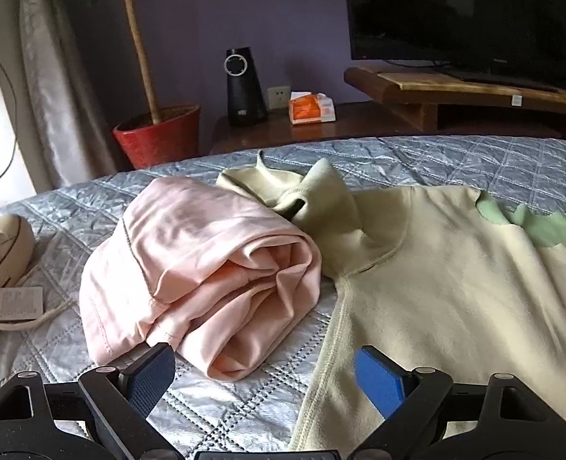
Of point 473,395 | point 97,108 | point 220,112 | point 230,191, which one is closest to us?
point 473,395

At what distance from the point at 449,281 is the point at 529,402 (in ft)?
0.516

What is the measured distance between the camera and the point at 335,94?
4.015 feet

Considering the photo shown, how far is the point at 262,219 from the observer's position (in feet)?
0.720

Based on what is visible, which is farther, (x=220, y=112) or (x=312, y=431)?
(x=220, y=112)

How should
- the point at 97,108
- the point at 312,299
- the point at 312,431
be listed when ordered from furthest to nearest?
the point at 97,108, the point at 312,299, the point at 312,431

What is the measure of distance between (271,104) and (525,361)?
1153 millimetres

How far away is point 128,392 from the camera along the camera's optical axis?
0.091 metres

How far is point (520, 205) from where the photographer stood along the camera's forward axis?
0.936 feet

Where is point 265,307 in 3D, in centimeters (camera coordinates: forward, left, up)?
(21.4, 1.1, -4.6)

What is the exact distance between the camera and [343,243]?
247 millimetres

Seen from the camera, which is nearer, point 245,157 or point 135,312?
point 135,312

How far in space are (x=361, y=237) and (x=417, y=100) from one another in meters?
0.748

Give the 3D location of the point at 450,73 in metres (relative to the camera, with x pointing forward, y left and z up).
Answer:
(0.944, -0.507, 0.484)

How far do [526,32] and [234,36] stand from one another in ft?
3.268

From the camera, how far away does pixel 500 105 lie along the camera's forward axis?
86.2cm

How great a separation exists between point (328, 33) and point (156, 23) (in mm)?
579

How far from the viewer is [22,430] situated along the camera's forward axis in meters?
0.057

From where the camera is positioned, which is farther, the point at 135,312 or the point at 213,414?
the point at 135,312

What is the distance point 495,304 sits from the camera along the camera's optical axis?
0.646ft

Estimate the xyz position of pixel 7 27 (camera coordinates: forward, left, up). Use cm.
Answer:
(66.2, 74.5, 59.5)

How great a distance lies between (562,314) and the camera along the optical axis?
0.180 metres

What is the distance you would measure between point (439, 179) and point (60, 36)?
999 mm
